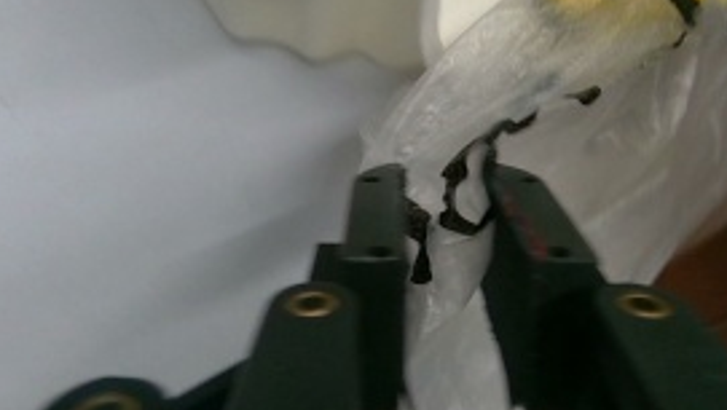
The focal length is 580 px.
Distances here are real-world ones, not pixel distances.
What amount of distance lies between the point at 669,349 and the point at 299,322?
0.04m

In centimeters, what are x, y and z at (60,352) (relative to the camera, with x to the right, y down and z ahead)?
(-5.9, 2.9, 11.6)

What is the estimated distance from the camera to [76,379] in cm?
11.4

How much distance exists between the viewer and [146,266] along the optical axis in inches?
4.97

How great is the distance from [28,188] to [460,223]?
9.5cm

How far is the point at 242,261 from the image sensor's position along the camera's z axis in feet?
0.43

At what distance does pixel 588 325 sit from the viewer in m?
0.07

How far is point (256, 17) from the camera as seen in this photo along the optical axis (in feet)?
0.48

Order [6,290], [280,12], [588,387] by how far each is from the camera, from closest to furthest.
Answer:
[588,387] → [6,290] → [280,12]

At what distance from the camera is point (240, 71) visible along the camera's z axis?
0.15 metres

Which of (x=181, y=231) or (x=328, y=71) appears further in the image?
(x=328, y=71)

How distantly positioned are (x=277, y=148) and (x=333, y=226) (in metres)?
0.03

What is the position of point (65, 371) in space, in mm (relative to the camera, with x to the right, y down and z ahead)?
(-57, 32, 114)

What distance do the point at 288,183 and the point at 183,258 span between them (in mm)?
30

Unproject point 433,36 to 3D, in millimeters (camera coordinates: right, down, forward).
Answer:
(15, -35, 120)

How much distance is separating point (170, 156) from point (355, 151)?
0.147 feet

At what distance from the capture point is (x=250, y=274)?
13.0cm

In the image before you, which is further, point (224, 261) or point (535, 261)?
point (224, 261)

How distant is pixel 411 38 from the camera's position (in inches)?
5.40

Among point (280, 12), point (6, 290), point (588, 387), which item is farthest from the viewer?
point (280, 12)

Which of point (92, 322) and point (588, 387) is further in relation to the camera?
point (92, 322)

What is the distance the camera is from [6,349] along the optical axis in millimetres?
114

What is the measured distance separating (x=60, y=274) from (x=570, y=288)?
101 mm
